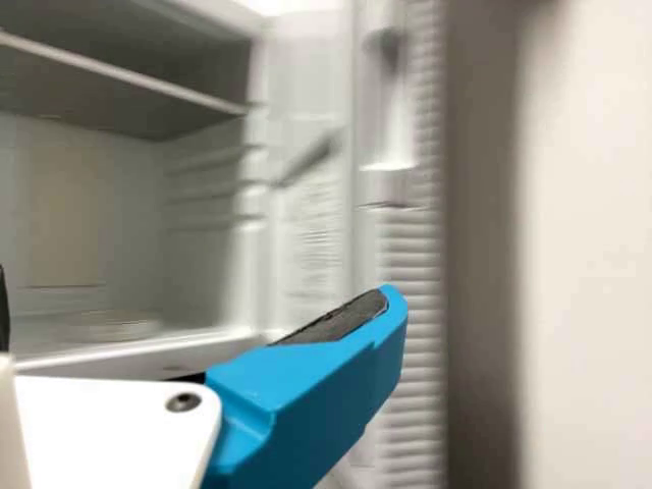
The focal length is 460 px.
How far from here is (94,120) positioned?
585mm

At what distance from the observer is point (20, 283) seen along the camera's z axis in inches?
22.28

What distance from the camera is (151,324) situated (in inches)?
19.83

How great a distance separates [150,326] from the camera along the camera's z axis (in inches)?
19.66

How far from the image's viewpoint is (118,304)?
0.64 metres

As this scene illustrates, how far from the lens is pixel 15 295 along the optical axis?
0.56 metres
